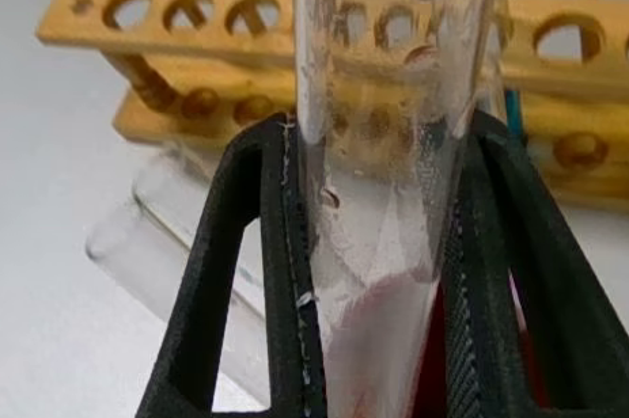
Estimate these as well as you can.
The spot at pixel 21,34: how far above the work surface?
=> Relative to the work surface, the height of the spot at pixel 21,34 is 0.0cm.
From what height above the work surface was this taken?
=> The lens's height over the work surface is 32.0cm.
